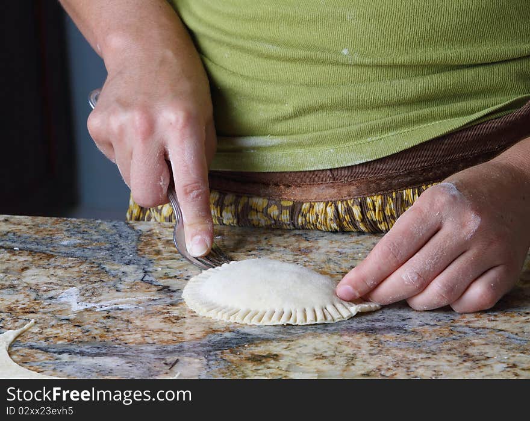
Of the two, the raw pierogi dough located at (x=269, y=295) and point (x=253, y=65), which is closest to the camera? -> The raw pierogi dough located at (x=269, y=295).
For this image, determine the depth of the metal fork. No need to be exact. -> 77 cm.
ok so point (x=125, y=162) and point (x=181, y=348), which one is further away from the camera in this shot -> Point (x=125, y=162).
